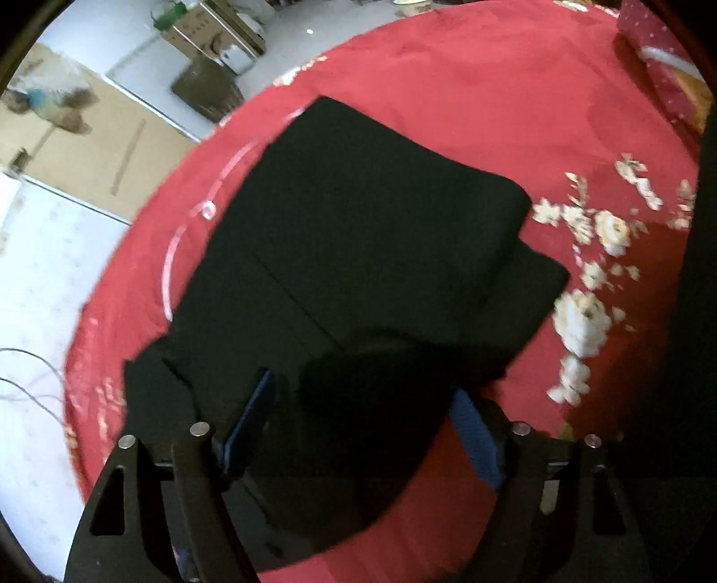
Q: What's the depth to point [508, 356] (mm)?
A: 98 mm
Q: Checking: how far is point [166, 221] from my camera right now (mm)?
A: 255 mm
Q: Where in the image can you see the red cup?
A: This photo doesn't show any red cup.
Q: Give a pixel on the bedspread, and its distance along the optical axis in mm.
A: [493, 90], 128 mm
